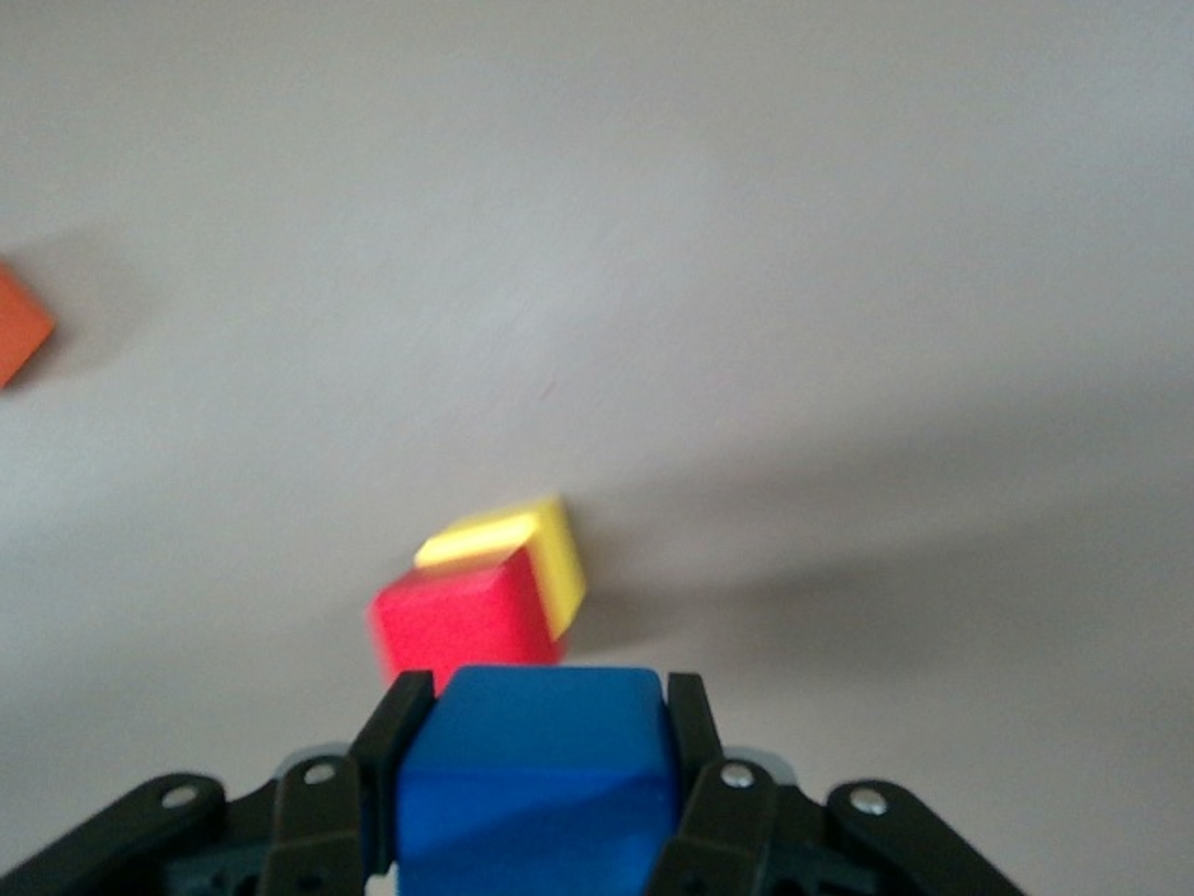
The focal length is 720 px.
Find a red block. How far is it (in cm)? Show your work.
Location: (467, 620)
Edges: (375, 643), (540, 603)
Span in the image = sqrt((540 - 375)^2 + (643 - 603)^2) = 170 px
Actual span ≈ 6.0 cm
Depth = focal length * actual span / span in the image = 720 * 6.0 / 170 = 25.4 cm
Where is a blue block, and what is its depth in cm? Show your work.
Location: (536, 768)
Edges: (398, 781), (681, 781)
Span in the image = 681 - 398 = 283 px
Actual span ≈ 4.8 cm
Depth = focal length * actual span / span in the image = 720 * 4.8 / 283 = 12.2 cm
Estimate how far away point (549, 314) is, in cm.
32.1
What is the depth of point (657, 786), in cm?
12.0
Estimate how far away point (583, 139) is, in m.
0.311
